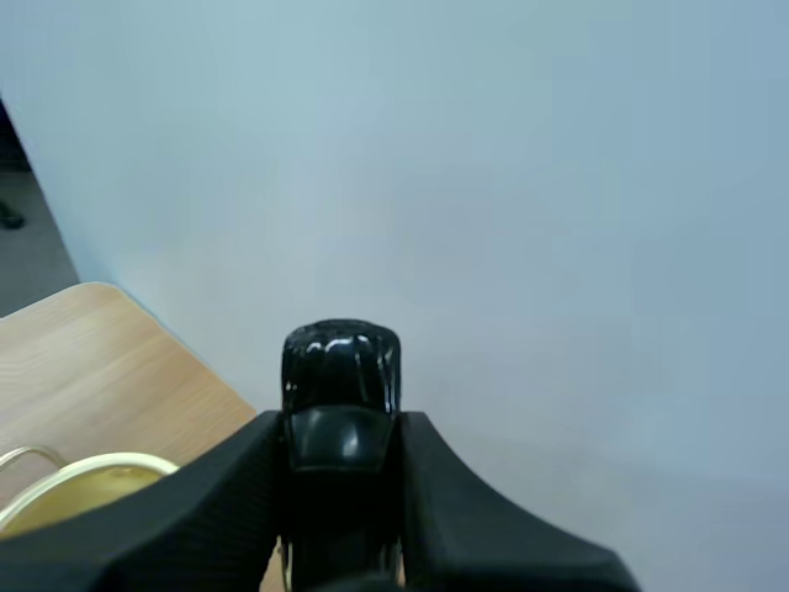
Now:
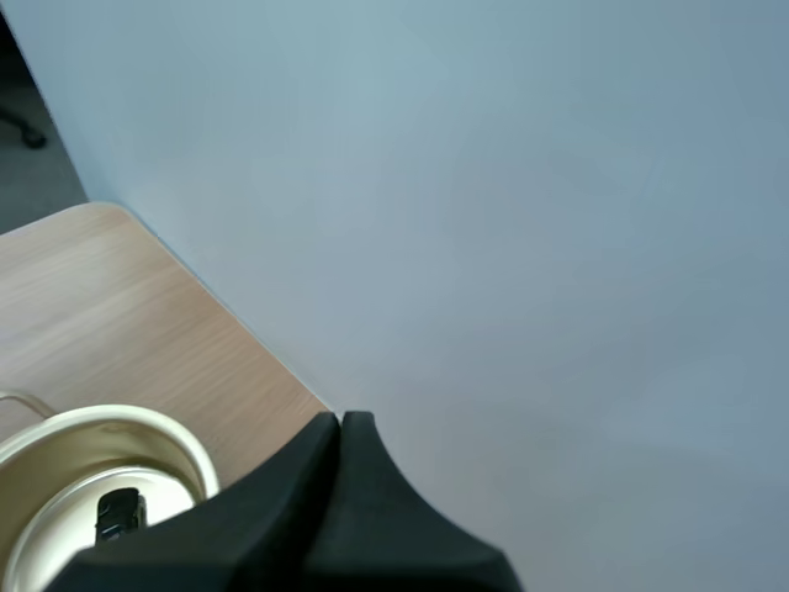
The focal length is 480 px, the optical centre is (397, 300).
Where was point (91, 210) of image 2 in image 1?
[86, 289]
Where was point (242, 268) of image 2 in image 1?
[223, 332]
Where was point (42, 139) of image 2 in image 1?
[21, 221]
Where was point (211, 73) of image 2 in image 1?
[199, 190]
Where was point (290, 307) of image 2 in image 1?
[265, 362]
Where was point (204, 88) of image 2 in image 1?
[193, 199]
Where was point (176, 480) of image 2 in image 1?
hidden
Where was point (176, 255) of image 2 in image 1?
[164, 325]
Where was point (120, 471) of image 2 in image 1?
hidden
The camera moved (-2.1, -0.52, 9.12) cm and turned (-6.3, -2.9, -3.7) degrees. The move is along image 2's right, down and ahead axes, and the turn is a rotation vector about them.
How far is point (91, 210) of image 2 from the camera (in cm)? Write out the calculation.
Match in image 1: (86, 289)
Lens distortion: small
With the camera's turn undone = (86, 289) rotated by (6.3, 2.9, 3.7) degrees = (119, 218)
Shift in x = 119 - 91 = 28 px
Pixels from centre = 119 - 397 = -278 px
Depth = (focal length × move right - pixels from centre × move ahead) / shift = (480 × (-2.1) - (-278) × 9.12) / 28 = (-1008 - (-2535.36)) / 28 = 1527.36 / 28 = 54.5 cm
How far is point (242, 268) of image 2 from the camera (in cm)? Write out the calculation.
Match in image 1: (223, 332)
Lens distortion: small
With the camera's turn undone = (223, 332) rotated by (6.3, 2.9, 3.7) degrees = (250, 269)
Shift in x = 250 - 242 = 8 px, too small to triangulate
Depth ≈ 39.6 cm
